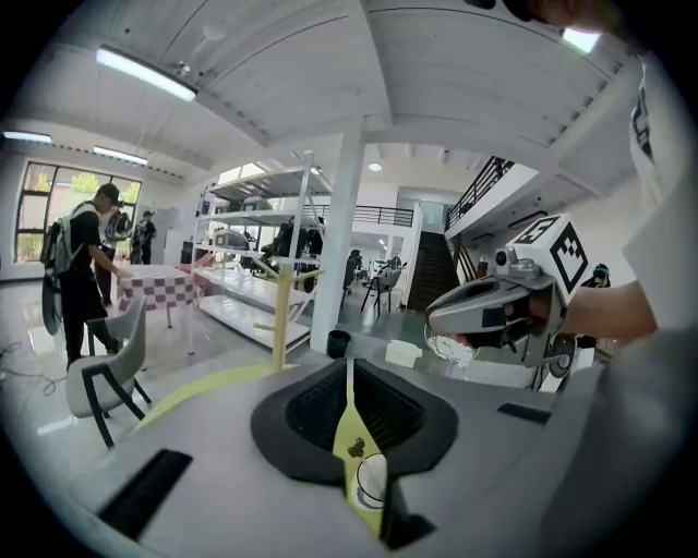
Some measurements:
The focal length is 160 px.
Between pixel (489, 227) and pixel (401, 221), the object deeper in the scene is pixel (401, 221).
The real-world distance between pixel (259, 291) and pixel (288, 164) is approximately 7.0 m.
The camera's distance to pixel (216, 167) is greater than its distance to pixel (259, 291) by 0.9 m.
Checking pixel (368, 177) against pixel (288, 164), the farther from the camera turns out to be pixel (368, 177).
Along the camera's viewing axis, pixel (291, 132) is 1.9 m out.
